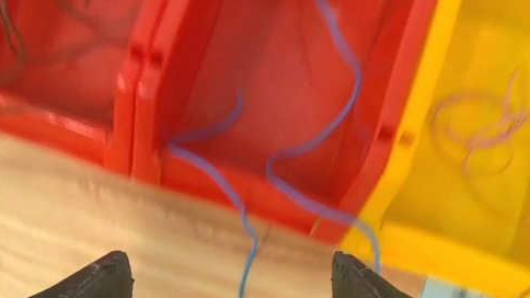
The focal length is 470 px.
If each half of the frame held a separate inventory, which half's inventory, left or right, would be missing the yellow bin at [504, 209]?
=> left
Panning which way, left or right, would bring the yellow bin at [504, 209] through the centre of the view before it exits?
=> right
